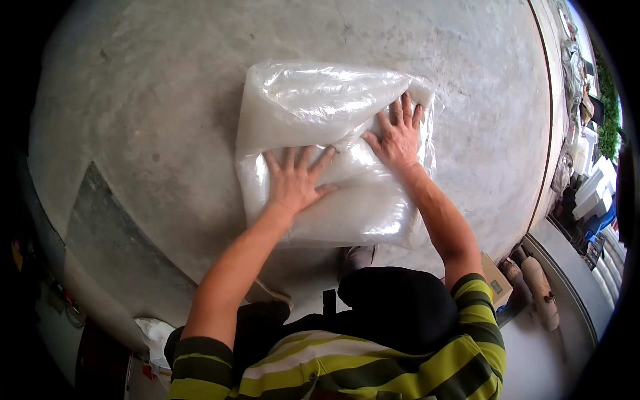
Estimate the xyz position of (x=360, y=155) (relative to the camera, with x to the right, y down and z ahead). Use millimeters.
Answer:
(83, -86, 417)

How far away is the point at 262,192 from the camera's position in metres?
0.436

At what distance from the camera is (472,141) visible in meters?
0.478

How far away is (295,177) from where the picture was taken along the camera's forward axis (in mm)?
418

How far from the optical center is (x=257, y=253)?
0.345m

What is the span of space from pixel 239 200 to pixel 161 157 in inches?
9.18

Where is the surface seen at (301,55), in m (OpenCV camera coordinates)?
(-0.037, -0.271, 0.325)

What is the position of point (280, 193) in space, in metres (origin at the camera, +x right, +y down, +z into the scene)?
(-0.086, -0.007, 0.427)

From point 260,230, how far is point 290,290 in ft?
1.396

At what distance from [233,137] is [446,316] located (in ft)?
1.637

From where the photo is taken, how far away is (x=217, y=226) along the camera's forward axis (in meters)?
0.487

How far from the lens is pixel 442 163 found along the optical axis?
504mm

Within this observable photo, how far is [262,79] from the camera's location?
0.274 m

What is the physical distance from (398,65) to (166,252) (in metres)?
0.834

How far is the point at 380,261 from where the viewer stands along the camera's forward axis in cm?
65.2

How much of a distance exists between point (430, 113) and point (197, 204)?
62.0 centimetres

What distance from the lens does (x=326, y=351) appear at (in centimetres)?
21.4

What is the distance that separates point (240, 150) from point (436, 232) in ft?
1.396
